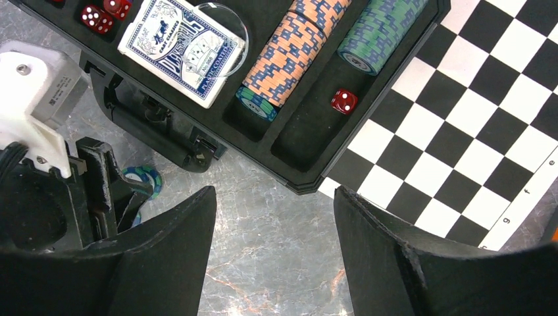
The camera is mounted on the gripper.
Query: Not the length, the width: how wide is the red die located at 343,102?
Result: Approx. 2.1 cm
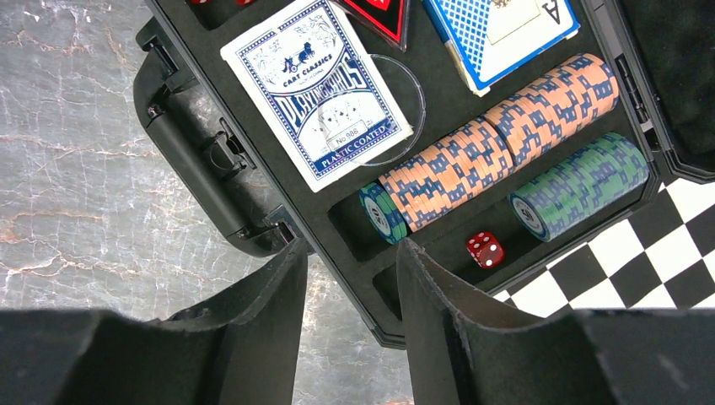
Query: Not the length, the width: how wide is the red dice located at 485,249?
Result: Approx. 2.3 cm
